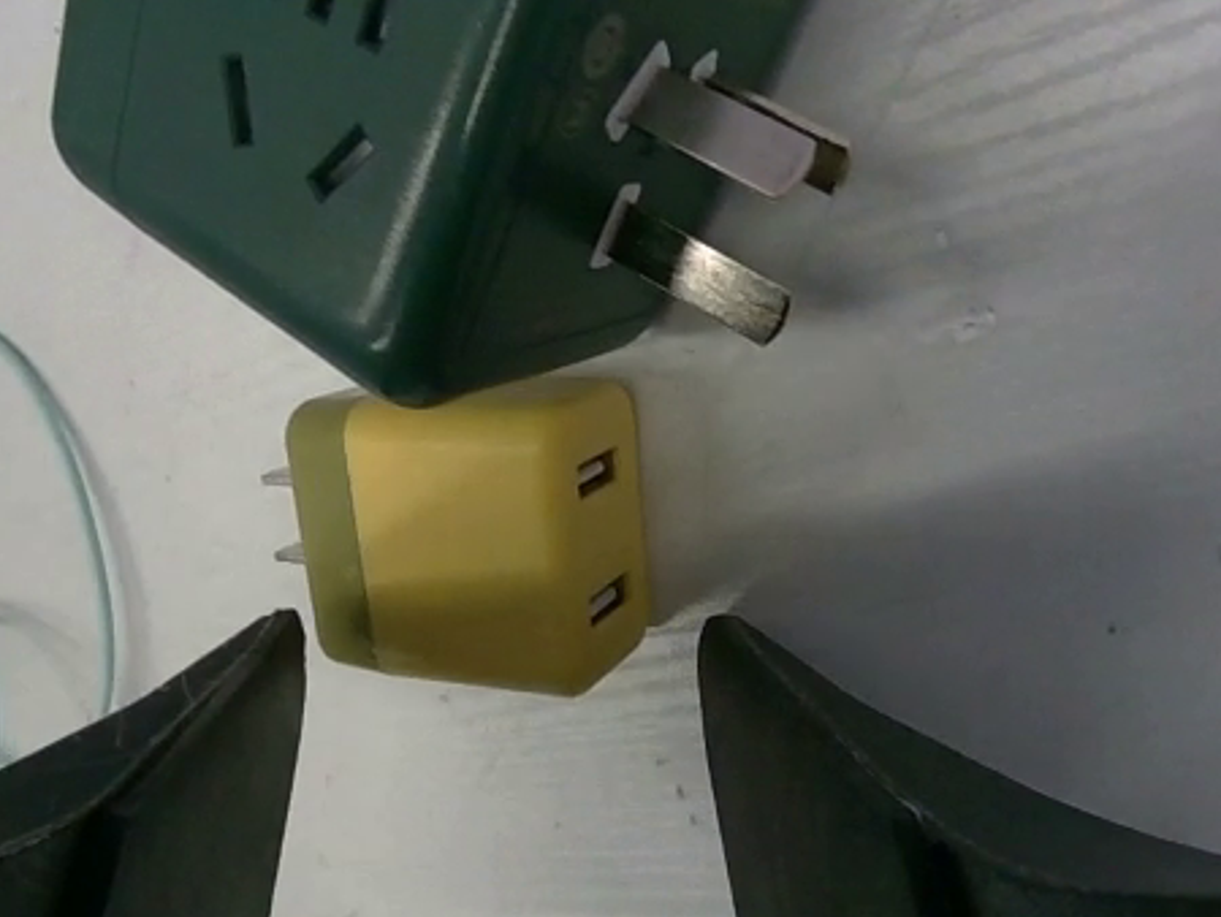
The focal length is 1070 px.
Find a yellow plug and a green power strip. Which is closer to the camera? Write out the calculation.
Yellow plug: at (473, 530), depth ≈ 13.7 cm
Green power strip: at (345, 63), depth ≈ 9.1 cm
Depths: 9.1 < 13.7
Answer: green power strip
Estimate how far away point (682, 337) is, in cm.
14.3
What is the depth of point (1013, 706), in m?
0.13
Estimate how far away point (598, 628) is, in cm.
14.2
